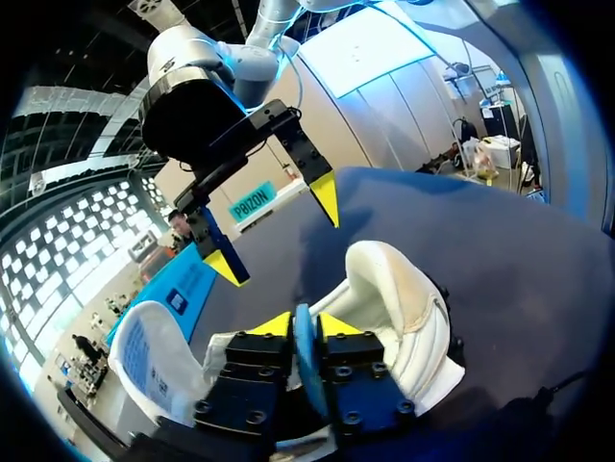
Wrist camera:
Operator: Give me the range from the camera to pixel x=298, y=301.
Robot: 11.4 inches
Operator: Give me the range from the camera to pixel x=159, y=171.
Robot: 80.1 inches
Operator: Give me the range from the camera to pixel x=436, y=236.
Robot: 8.9 inches
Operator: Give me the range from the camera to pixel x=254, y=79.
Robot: 9.0 inches
